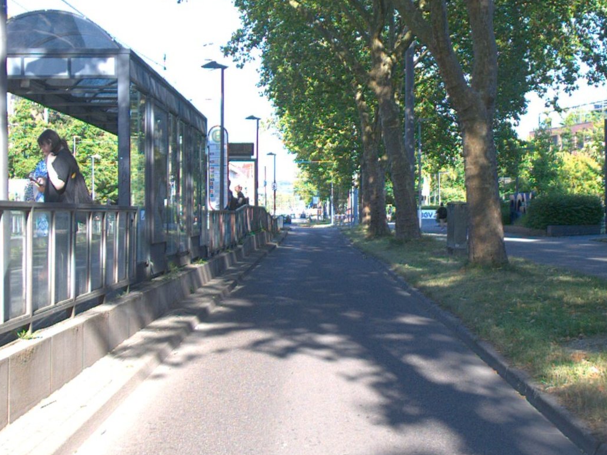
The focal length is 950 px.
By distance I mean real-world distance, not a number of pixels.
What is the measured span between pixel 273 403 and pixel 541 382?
226 centimetres

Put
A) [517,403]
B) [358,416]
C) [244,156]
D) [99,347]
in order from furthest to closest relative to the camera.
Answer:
1. [244,156]
2. [99,347]
3. [517,403]
4. [358,416]

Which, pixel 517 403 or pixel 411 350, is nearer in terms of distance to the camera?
pixel 517 403

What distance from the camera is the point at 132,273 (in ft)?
35.7

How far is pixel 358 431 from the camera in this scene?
646cm

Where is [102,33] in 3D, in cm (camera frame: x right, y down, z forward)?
(-240, -222, 1141)

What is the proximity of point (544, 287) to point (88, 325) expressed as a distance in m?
7.92

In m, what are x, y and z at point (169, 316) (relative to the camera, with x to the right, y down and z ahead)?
(-1.66, 1.06, 11.87)

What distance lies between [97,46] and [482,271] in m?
7.43

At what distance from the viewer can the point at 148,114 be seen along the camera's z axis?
496 inches

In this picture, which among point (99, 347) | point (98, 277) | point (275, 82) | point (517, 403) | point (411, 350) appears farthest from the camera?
point (275, 82)

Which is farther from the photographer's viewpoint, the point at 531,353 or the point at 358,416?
the point at 531,353

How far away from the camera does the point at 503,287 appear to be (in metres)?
14.4

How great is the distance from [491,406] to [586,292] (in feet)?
20.8

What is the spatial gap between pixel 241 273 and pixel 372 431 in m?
13.9

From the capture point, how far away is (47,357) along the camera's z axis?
6.97 meters

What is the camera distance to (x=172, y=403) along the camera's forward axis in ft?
24.0

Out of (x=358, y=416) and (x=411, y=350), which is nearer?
(x=358, y=416)

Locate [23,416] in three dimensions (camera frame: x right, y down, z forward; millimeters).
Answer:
(-1832, 1182, 6288)

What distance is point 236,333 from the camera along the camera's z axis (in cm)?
1132

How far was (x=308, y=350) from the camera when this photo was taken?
1010cm

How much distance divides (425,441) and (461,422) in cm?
62

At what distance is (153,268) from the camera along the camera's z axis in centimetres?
1287
